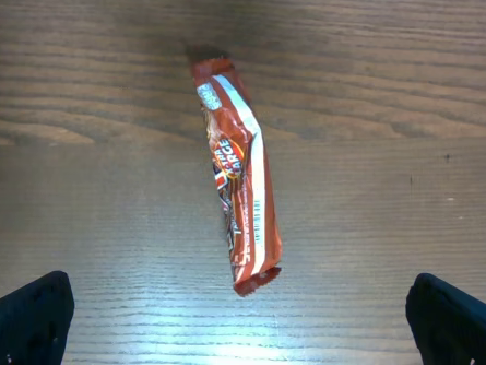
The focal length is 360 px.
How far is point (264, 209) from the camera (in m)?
0.26
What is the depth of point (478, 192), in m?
0.30
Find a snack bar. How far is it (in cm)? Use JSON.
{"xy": [240, 179], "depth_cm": 25.4}
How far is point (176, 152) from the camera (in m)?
0.28
